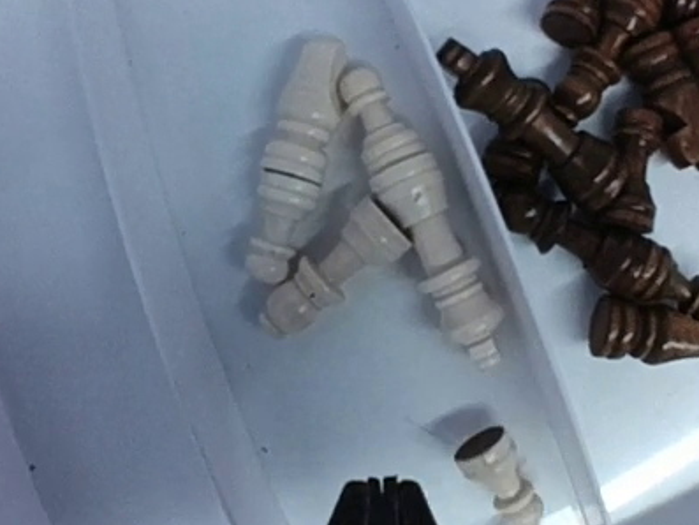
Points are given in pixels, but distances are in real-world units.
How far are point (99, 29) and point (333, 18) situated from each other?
0.222 ft

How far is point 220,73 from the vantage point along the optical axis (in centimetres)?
16.2

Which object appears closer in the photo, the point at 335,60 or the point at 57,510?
the point at 335,60

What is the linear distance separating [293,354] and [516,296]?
0.061 metres

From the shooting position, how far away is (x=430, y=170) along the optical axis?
142mm

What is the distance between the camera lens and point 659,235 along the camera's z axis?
147mm

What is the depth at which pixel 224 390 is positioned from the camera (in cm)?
15.7

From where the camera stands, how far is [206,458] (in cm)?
13.2

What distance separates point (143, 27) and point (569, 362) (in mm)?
156

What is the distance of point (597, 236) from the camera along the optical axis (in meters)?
0.138

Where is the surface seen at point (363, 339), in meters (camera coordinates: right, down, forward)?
(0.004, 0.020, 0.157)

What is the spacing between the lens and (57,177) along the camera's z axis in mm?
168

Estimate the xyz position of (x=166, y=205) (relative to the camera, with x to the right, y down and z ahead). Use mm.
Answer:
(-51, -15, 163)

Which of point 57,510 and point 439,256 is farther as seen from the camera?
point 57,510

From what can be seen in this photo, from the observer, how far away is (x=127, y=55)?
0.543 feet

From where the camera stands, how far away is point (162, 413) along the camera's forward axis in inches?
6.43

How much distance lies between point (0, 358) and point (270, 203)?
106mm

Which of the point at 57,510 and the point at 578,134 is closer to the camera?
the point at 578,134

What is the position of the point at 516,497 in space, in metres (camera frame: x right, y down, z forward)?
(0.044, 0.064, 0.151)

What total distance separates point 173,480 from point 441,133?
4.87 inches

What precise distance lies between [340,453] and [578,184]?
9.3 centimetres
